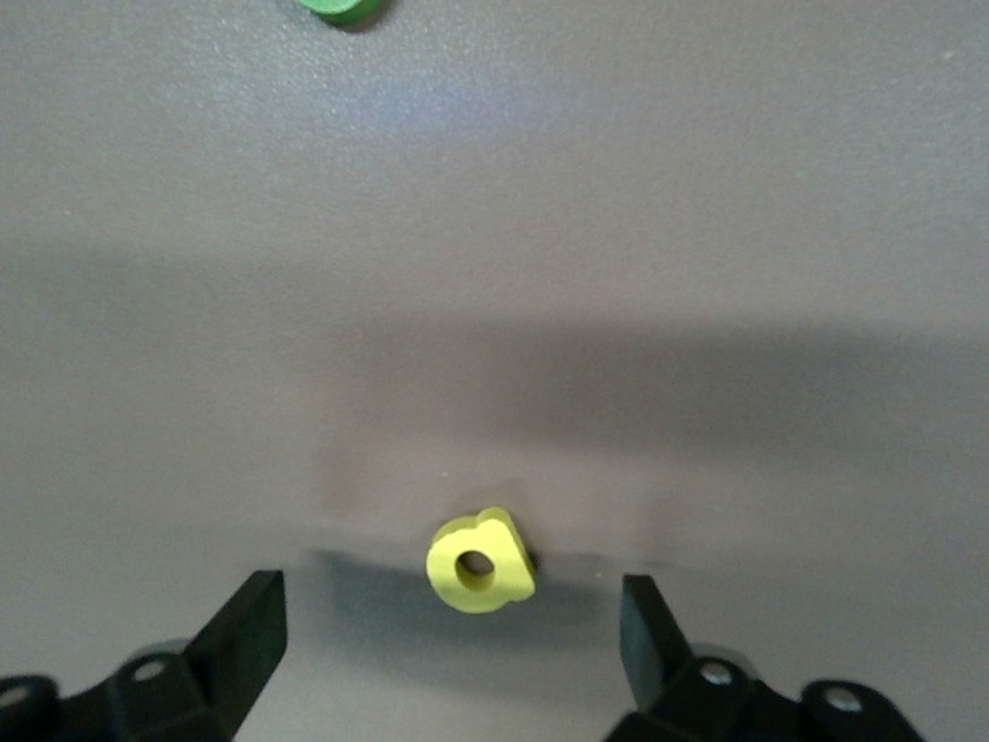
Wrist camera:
Operator: How far vertically does the yellow looped letter at (481, 565) sit from the gripper's forward line, in the gripper's own frame?
Robot: Moving 1.0 centimetres up aligns it.
Operator: How far do the fingertips need to slide left or right to match up with the yellow looped letter at (481, 565)?
Robot: Best guess: 0.6 centimetres right.
